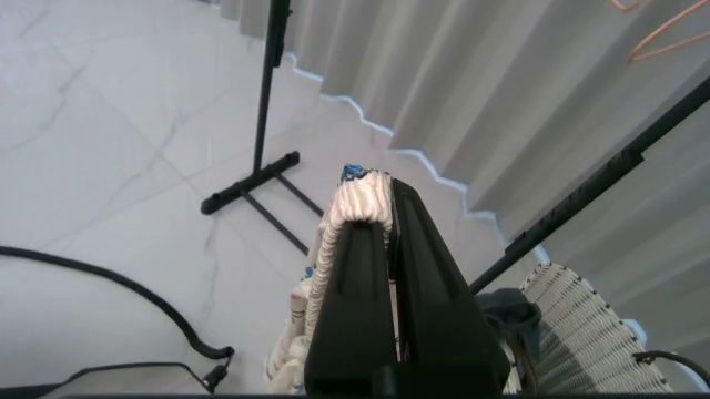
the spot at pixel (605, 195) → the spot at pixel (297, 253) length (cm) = 97
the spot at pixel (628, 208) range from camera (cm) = 107
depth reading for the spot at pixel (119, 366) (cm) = 58
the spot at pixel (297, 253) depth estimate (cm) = 109
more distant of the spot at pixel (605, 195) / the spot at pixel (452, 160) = spot at pixel (452, 160)
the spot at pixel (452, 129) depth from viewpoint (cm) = 136
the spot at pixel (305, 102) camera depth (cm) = 155
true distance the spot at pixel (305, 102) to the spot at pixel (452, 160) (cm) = 67
